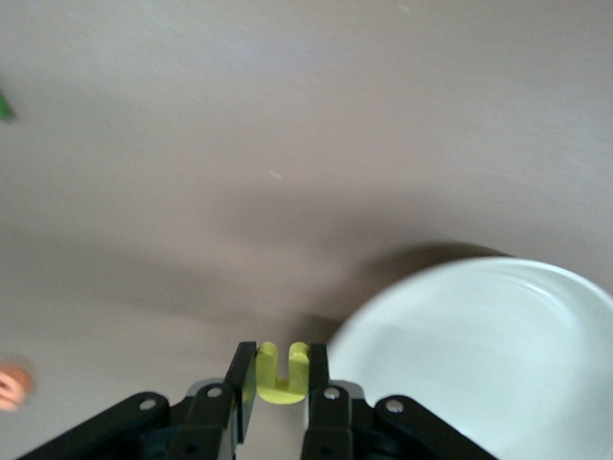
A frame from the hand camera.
What's the camera depth reading for pixel 556,16? Answer in a sentence. From the look of it, pixel 556,16 is 18.6 cm from the camera.
Depth reading at pixel 28,235? Answer in a sentence. Pixel 28,235 sits 20.7 cm from the camera.
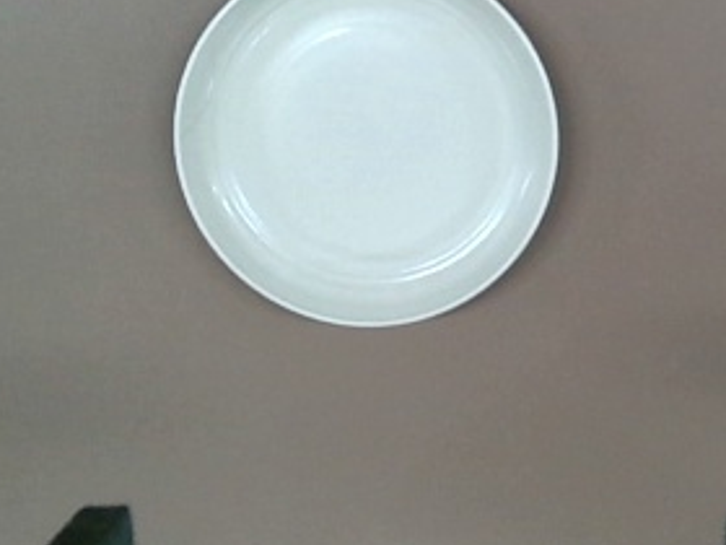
What's the camera depth reading for pixel 447,193? Answer in a sentence. From the look of it, pixel 447,193 is 54.2 cm from the camera.
Depth reading at pixel 224,528? Answer in a sentence. Pixel 224,528 sits 62.5 cm from the camera.
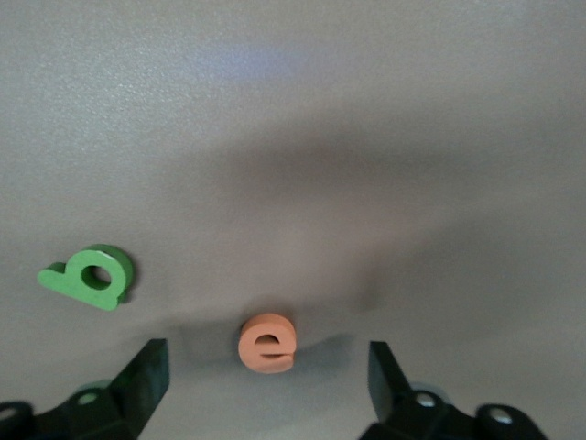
What's the camera depth reading for pixel 76,147? Answer in a sentence. From the look of it, pixel 76,147 is 13.6 cm from the camera.
Depth reading at pixel 446,126? Answer in a sentence. Pixel 446,126 sits 13.9 cm from the camera.
